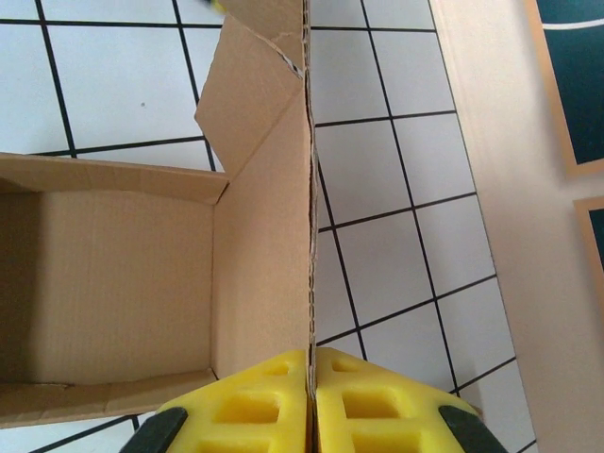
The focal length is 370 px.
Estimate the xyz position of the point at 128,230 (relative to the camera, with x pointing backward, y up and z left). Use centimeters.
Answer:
(-27.7, 0.0, 12.9)

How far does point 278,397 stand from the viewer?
6.8 centimetres

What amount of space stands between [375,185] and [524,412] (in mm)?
322

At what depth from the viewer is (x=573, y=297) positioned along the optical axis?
1.198 feet

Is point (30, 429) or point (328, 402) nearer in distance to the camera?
point (328, 402)

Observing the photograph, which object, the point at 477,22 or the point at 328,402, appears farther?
the point at 477,22

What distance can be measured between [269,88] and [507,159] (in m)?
0.342

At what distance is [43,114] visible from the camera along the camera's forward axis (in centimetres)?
27.0

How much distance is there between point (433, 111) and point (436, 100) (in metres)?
0.016

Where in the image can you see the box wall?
(269,236)

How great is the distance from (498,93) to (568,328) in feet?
0.829

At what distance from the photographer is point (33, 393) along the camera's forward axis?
23.1 centimetres

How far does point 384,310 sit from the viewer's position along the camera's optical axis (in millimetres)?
370

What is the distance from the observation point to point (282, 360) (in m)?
0.082

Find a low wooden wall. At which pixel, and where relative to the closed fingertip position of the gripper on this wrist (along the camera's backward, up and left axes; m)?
(491, 189), offset (-0.328, 0.081, -0.213)

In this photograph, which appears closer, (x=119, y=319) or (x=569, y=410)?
(x=119, y=319)

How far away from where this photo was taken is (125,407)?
22.3 cm

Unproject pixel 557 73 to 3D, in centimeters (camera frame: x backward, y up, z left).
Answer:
(-33.7, 14.4, -23.4)

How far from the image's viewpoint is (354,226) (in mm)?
366
